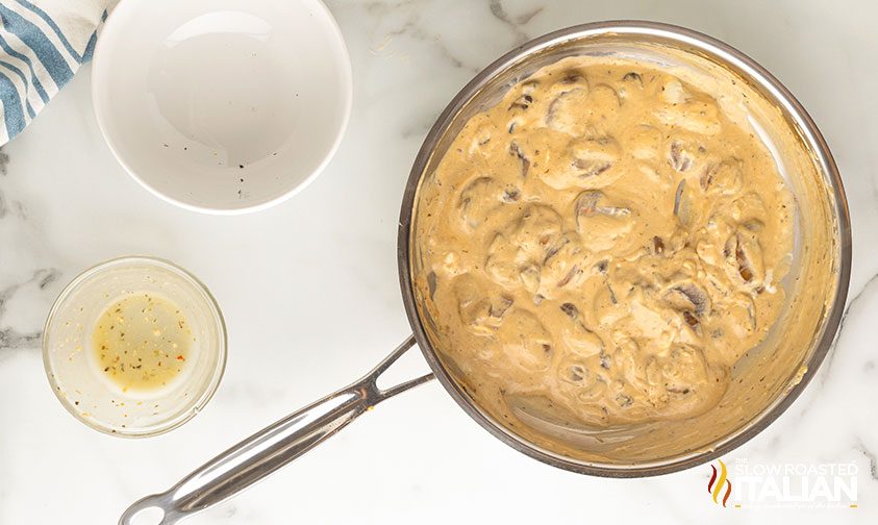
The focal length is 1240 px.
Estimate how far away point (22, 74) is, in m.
0.734
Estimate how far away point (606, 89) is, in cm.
72.6
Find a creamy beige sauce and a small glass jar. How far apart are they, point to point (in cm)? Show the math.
Creamy beige sauce: at (603, 246), depth: about 72.3 cm
Small glass jar: at (86, 369), depth: about 77.3 cm
Difference in the image plane: about 32.4 cm
Depth difference = 77.3 - 72.3 = 5.0 cm
Distance = sqrt(difference in the image plane^2 + depth difference^2) = sqrt(32.4^2 + 5.0^2) = 32.8 cm
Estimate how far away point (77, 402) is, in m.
0.758
